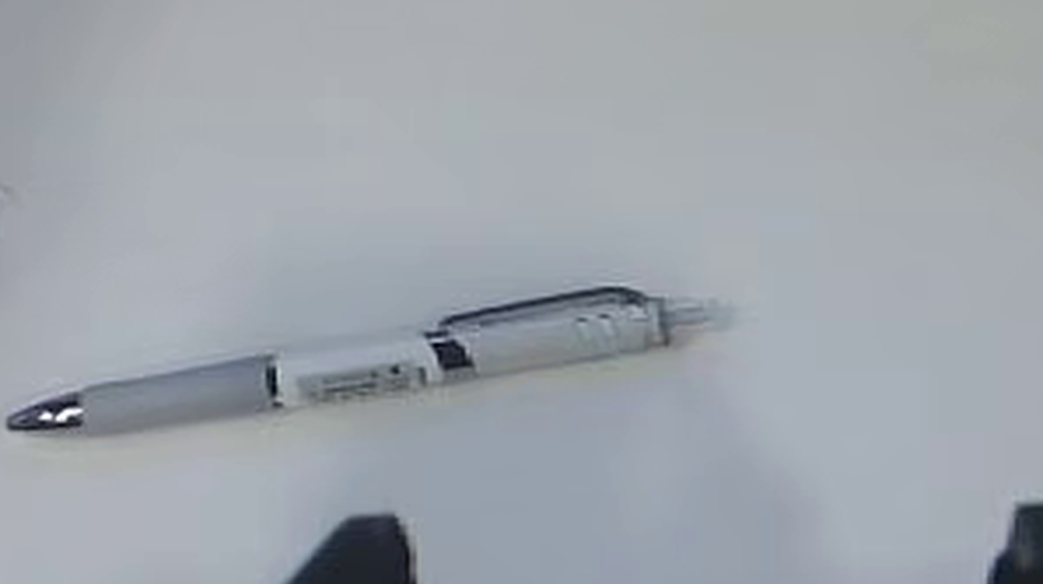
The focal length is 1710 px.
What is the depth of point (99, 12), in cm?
41.5
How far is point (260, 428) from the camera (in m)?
0.366
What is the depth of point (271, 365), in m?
0.365
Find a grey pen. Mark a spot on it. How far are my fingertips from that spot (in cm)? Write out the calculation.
Where the fingertips would meet: at (693, 559), depth ≈ 12.1 cm
Grey pen: at (512, 337), depth ≈ 36.8 cm
Forward = object depth - fingertip depth = 36.8 - 12.1 = 24.7 cm
Right of the fingertips ≈ -4.1 cm
Down from the fingertips ≈ 0.4 cm
Distance = √(forward² + right² + down²) = √(24.7² + (-4.1)² + 0.4²) = 25.0 cm
